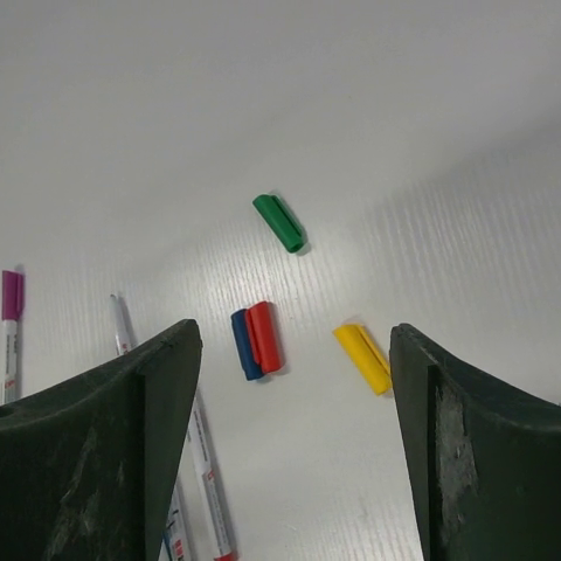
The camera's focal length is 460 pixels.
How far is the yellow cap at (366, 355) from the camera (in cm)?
23.9
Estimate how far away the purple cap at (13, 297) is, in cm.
37.4
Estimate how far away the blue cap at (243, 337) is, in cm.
26.7
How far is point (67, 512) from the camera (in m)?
0.070
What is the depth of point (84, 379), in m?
0.096
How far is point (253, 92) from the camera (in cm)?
30.5
